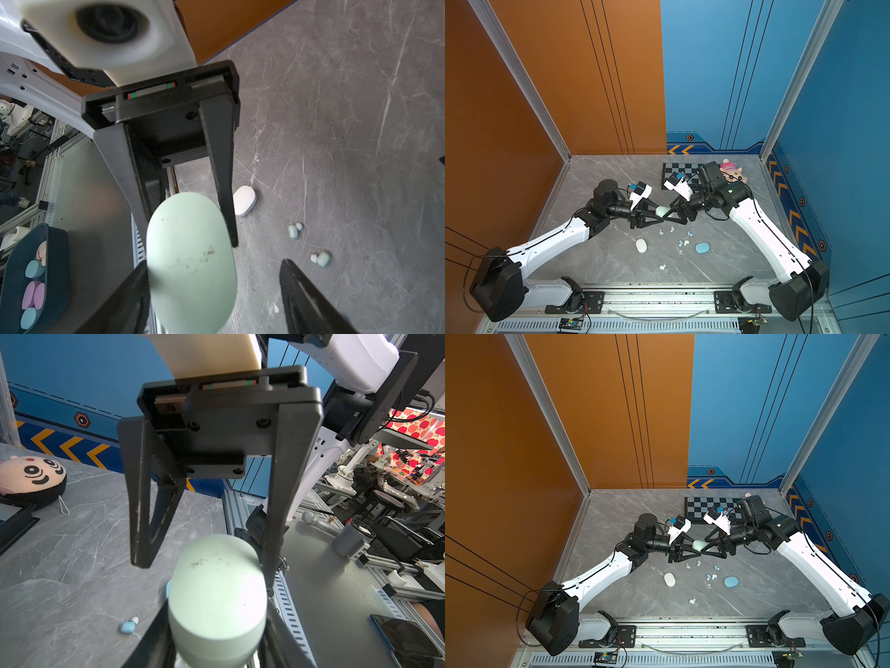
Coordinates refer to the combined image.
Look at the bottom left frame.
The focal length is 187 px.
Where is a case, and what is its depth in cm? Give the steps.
Position in the image: (217, 594)
Edges: (168, 601), (267, 601)
Apparent size = 267 - 168 = 99 px
Physical size ≈ 4.0 cm
Distance from the camera = focal length · physical size / apparent size = 187 · 4.0 / 99 = 7.6 cm
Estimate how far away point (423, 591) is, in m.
0.61
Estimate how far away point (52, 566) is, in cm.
33.7
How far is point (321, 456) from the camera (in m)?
0.35
